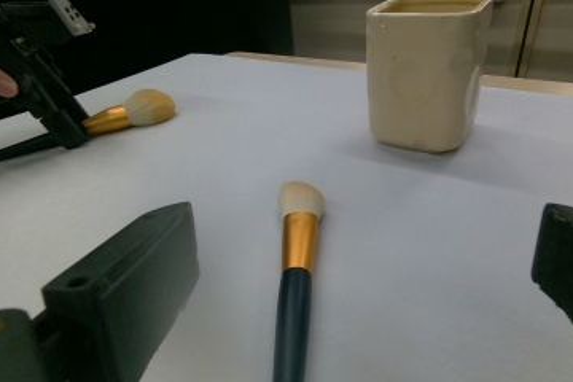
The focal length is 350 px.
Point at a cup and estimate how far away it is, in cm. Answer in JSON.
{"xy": [425, 34], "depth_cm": 23.5}
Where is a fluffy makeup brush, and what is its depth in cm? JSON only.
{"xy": [148, 107], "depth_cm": 39.0}
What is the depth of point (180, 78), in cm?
54.0
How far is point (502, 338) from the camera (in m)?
0.158
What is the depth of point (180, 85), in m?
0.515
